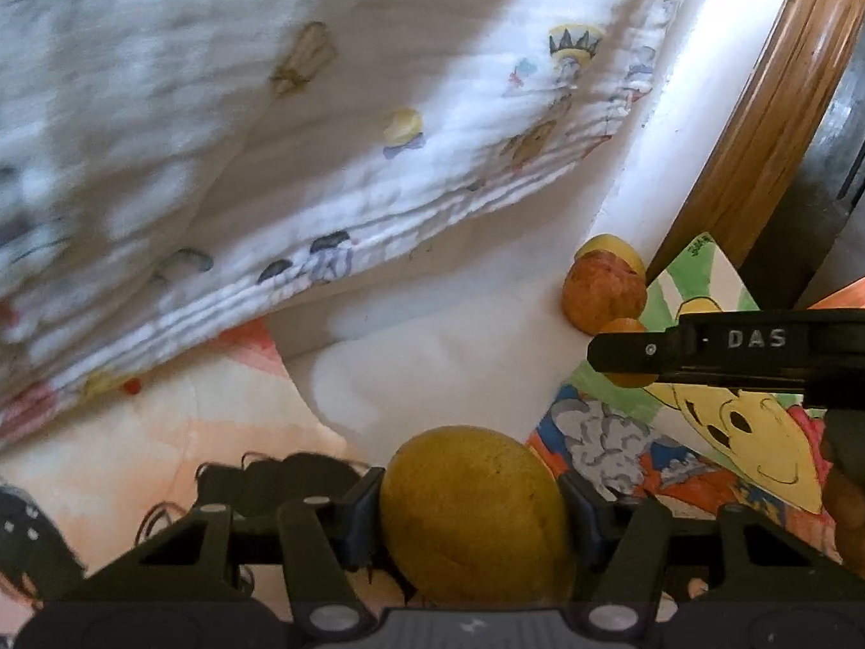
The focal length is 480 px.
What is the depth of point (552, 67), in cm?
16.2
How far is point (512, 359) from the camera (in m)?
0.28
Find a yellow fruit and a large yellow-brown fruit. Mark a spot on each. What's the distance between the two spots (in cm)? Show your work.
Yellow fruit: pixel (606, 242), depth ≈ 38.0 cm
Large yellow-brown fruit: pixel (475, 528), depth ≈ 11.6 cm
Gap in the image plane ≈ 18.2 cm
Depth gap = 38.0 − 11.6 = 26.4 cm
Straight-line distance = √(gap in the image plane² + depth gap²) = √(18.2² + 26.4²) = 32.1 cm
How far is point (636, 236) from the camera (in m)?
0.42
